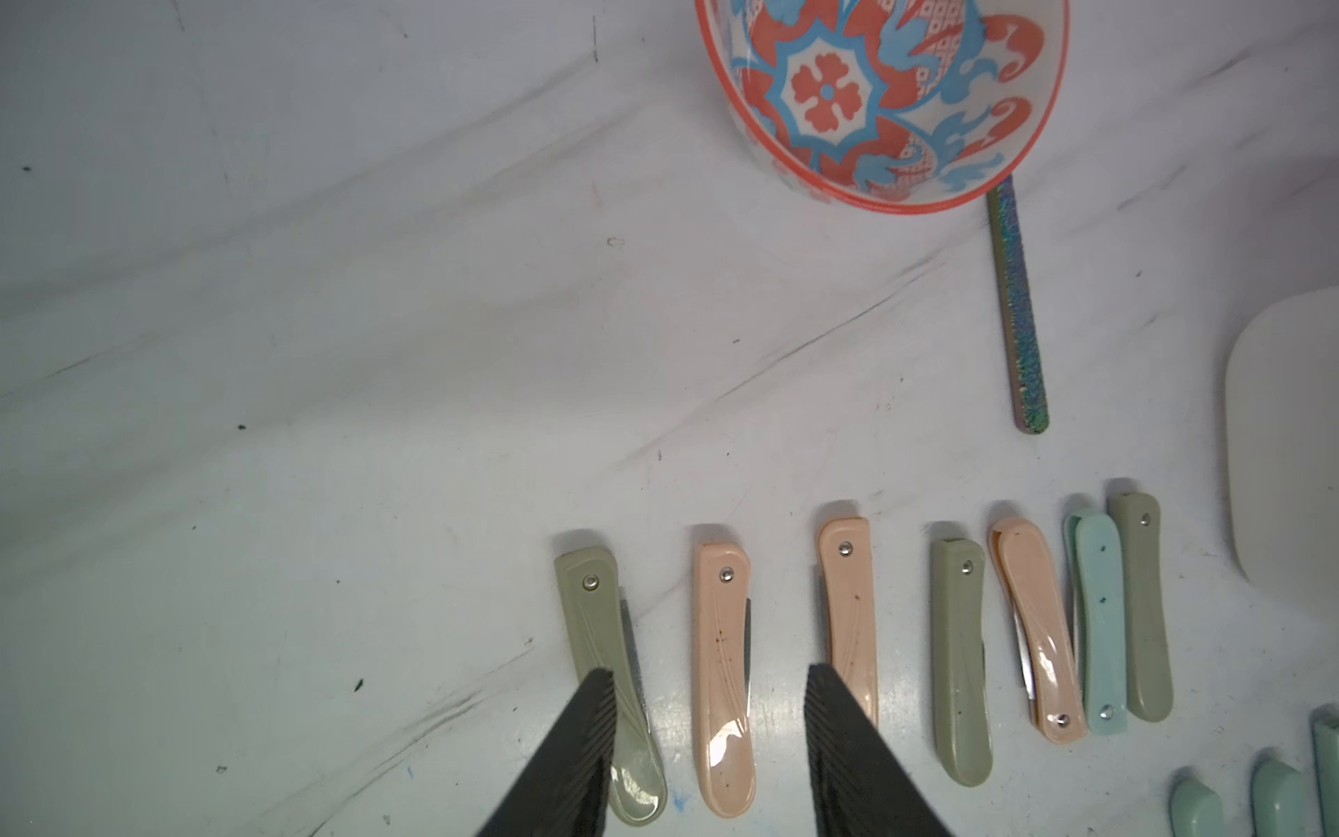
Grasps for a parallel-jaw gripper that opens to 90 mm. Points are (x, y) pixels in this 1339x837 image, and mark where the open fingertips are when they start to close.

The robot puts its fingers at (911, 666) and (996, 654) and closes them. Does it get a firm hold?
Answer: Yes

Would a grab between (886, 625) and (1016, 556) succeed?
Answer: No

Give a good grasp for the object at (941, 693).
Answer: [[908, 662], [999, 647]]

